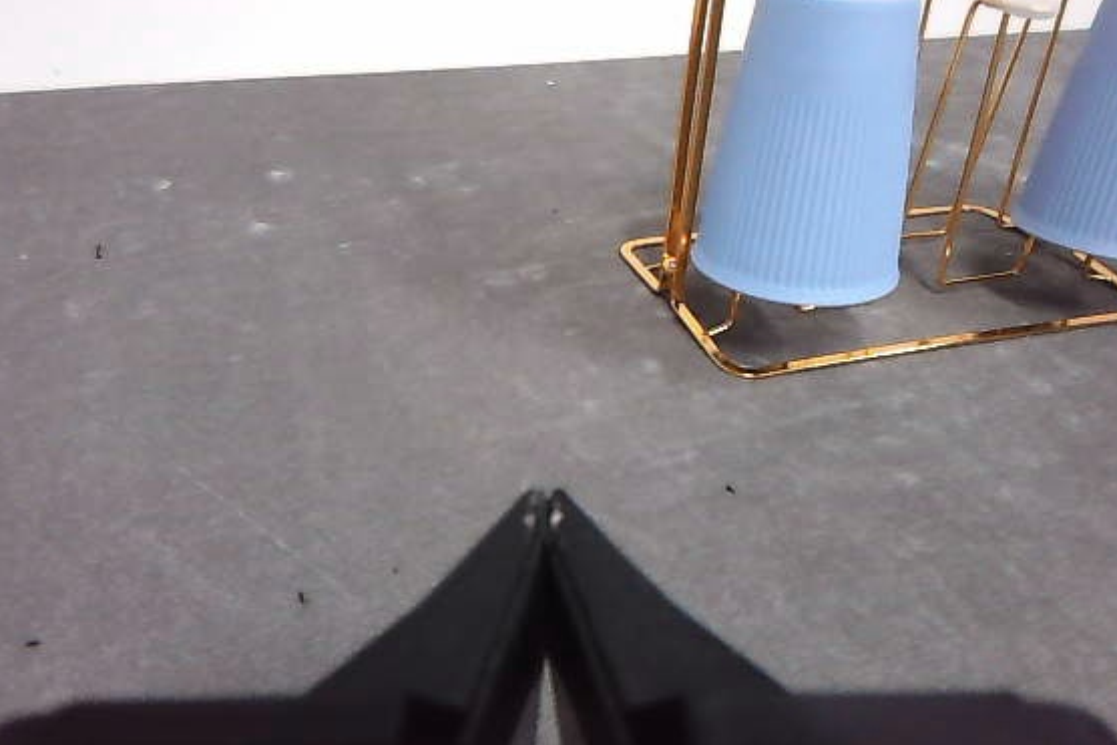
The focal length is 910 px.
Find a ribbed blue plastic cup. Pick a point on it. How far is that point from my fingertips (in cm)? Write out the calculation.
Where the fingertips would meet: pixel (542, 520), depth ≈ 13.3 cm
Ribbed blue plastic cup: pixel (806, 183), depth ≈ 32.5 cm
Forward = object depth - fingertip depth = 32.5 - 13.3 = 19.2 cm
Right of the fingertips ≈ 9.4 cm
Down from the fingertips ≈ -8.1 cm
Total distance = √(forward² + right² + down²) = √(19.2² + 9.4² + (-8.1)²) = 22.9 cm
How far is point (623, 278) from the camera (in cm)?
44.5
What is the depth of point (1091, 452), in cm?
34.0
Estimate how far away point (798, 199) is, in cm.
32.8
